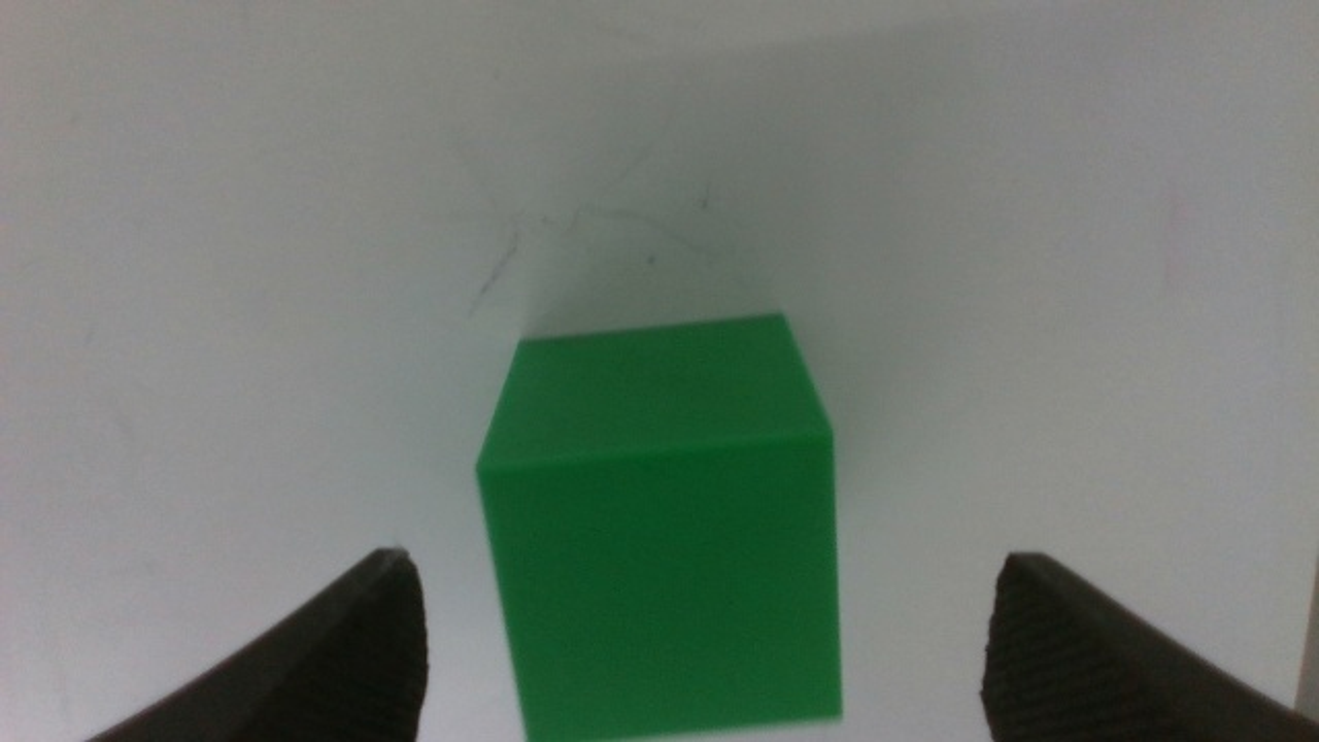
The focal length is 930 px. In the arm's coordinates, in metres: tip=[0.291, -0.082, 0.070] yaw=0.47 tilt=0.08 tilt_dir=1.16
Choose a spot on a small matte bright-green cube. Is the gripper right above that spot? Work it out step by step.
Small matte bright-green cube: at (660, 524)
Where the gripper would land: (695, 586)
Gap right in the image: about -0.004 m
Gap up in the image: about 0.009 m
Image right, in the arm's axes = (cos(yaw), sin(yaw)) = (cos(0.47), sin(0.47)) = (0.892, 0.453)
Image up, in the arm's axes = (-sin(yaw), cos(yaw)) = (-0.453, 0.892)
Move = gap right * image right + gap up * image up = -0.004 * (0.892, 0.453) + 0.009 * (-0.453, 0.892) = (-0.008, 0.006) m
Target = tip + move = (0.291, -0.082) + (-0.008, 0.006) = (0.283, -0.076) m
Length of the move = sqrt((-0.008)^2 + 0.006^2) = 0.010 m
Lined up (within 0.02 m)? 0.010 < 0.02, so yes
